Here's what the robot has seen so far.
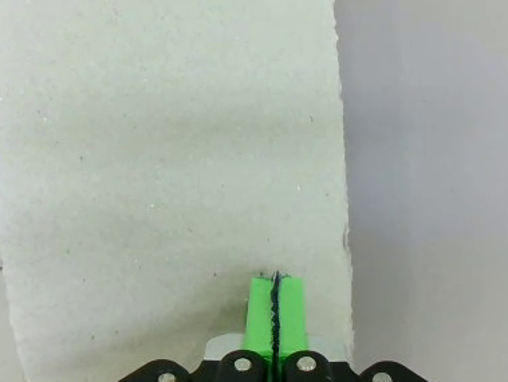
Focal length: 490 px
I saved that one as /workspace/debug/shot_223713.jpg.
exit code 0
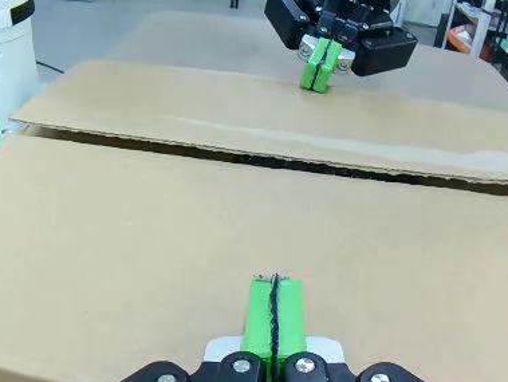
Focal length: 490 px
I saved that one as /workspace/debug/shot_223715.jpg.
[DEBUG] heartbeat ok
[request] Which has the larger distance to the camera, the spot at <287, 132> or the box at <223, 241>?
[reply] The spot at <287, 132>, I'd say.
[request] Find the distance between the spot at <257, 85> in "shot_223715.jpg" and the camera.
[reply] Roughly 32.7 cm from the viewpoint.
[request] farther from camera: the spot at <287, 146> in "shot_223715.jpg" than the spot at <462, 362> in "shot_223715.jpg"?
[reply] Yes
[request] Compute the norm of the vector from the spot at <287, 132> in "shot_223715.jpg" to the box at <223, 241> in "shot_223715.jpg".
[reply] approx 10.5 cm
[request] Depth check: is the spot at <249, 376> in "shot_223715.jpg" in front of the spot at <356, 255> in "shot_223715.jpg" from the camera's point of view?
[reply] Yes
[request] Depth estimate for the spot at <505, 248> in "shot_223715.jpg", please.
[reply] Maybe 19.9 cm.
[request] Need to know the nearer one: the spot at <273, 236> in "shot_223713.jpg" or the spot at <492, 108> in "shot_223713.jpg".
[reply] The nearer one is the spot at <273, 236> in "shot_223713.jpg".
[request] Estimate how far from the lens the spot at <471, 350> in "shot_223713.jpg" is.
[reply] Around 24.1 cm.
